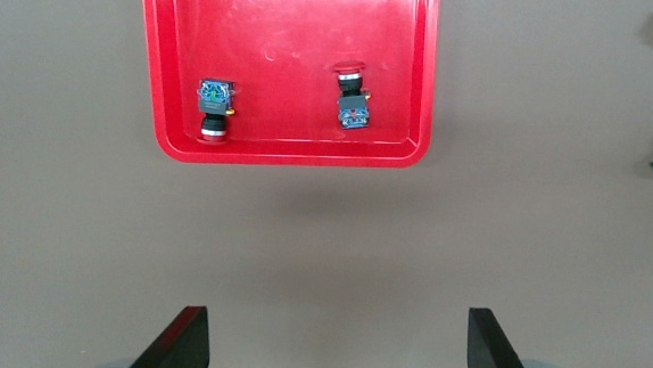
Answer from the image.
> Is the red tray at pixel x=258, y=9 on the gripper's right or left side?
left
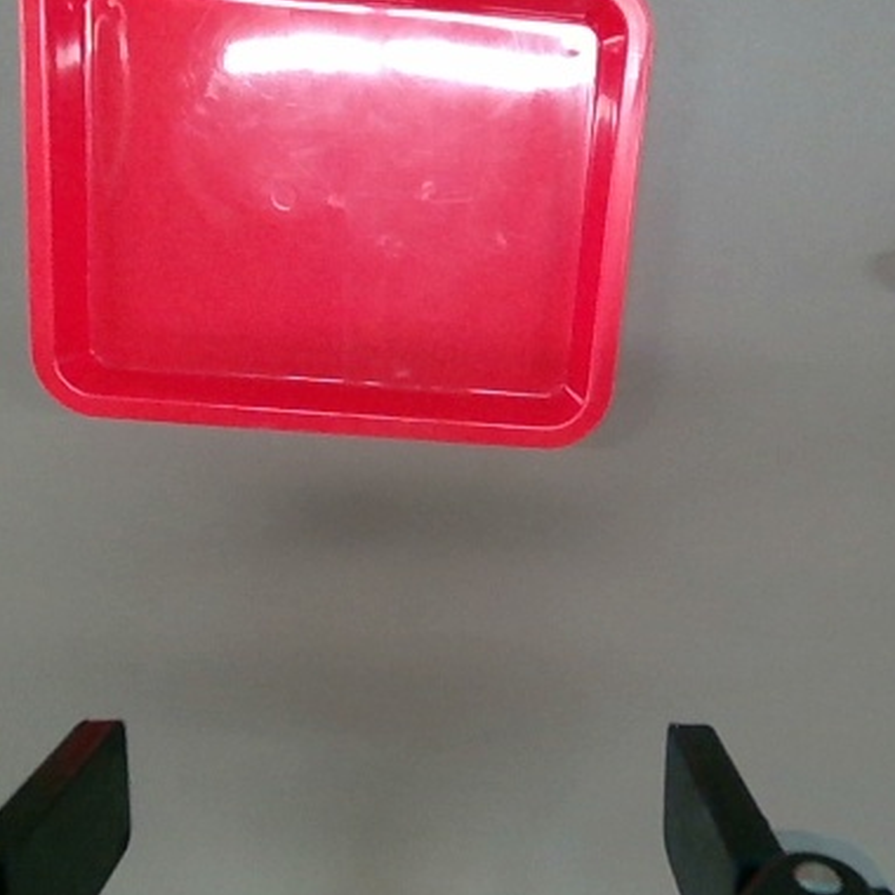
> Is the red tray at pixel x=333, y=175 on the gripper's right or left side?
left
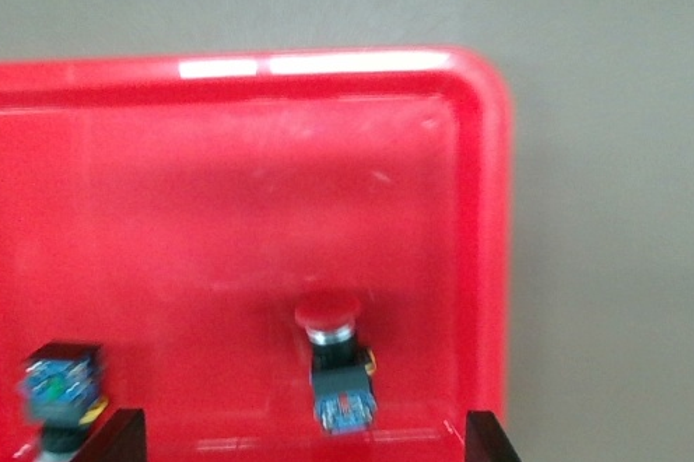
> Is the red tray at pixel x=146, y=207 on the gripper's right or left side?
left
